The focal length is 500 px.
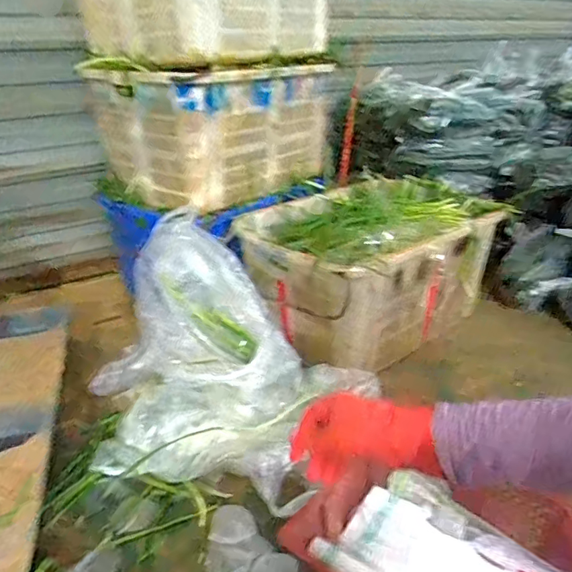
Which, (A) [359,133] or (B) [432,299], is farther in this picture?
(A) [359,133]

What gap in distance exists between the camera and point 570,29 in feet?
6.983

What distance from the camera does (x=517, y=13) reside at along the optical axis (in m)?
1.998

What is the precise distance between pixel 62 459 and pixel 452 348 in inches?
37.92

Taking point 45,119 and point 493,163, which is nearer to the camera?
point 45,119

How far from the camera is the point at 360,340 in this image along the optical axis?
45.17 inches

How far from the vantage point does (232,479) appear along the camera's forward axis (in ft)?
3.010

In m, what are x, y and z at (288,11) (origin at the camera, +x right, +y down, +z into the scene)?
(0.005, -0.639, 1.152)

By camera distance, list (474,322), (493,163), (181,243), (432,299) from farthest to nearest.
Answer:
(493,163)
(474,322)
(432,299)
(181,243)

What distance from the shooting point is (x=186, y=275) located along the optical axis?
1.039 m

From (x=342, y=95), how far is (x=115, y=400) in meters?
1.286

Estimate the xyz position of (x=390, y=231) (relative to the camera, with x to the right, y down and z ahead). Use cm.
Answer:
(23.0, -12.1, 109.3)

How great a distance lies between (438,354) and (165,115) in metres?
0.883

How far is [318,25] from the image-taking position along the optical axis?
1.248 meters

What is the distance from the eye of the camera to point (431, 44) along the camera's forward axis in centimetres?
202.5

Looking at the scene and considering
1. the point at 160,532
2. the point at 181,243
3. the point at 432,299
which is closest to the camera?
the point at 160,532

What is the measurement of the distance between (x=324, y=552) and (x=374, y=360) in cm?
53.9

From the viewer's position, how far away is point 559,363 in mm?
1306

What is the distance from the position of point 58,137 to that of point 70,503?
3.393ft

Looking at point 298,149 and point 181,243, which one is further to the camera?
point 298,149

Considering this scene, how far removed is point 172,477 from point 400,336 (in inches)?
24.15

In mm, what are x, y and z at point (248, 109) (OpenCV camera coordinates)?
(-93, -432, 1215)

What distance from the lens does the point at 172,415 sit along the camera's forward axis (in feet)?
3.194
